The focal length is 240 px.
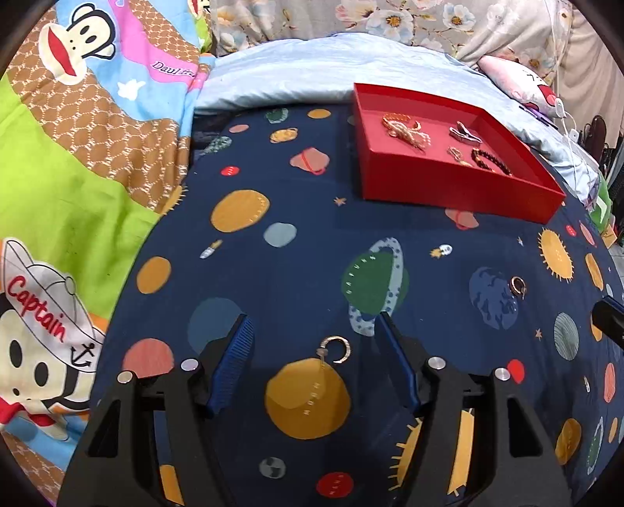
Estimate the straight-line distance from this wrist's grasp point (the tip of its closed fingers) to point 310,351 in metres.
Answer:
0.022

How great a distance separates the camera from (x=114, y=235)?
0.200 m

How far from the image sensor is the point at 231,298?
0.151 meters

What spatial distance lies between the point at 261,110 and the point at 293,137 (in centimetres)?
13.9

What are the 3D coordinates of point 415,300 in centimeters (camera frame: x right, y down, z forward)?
(6.8, 3.1, 14.7)

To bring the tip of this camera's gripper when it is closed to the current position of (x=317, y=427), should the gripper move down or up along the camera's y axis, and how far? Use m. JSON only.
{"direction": "down", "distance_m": 0.058}

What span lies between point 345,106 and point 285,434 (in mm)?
425

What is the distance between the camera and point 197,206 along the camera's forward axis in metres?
0.210

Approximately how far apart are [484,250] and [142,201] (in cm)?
37.8

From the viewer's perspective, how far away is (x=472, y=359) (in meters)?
0.119

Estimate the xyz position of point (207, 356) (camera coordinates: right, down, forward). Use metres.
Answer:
(-0.040, 0.039, 0.079)

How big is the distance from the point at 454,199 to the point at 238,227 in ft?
0.625

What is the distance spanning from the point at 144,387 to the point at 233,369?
0.122 ft

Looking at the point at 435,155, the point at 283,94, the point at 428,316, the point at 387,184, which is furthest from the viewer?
the point at 283,94

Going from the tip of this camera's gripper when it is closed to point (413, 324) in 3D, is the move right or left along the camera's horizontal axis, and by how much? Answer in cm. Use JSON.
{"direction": "right", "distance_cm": 6.4}

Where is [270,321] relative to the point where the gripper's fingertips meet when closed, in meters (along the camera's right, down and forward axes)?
(-0.025, 0.007, 0.011)

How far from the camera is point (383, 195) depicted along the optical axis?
193mm

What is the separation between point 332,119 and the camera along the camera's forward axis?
0.313m

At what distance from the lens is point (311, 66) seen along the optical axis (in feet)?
1.398

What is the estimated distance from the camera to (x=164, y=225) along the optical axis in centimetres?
19.7

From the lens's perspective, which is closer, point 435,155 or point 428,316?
point 428,316

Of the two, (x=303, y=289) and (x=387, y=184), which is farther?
(x=387, y=184)

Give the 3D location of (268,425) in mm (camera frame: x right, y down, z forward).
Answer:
(-24, 94, 104)

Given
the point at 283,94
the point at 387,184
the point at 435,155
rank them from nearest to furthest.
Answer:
the point at 387,184
the point at 435,155
the point at 283,94

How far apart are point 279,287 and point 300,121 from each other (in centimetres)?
26.6

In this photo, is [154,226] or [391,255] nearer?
[391,255]

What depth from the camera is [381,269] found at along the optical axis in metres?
0.161
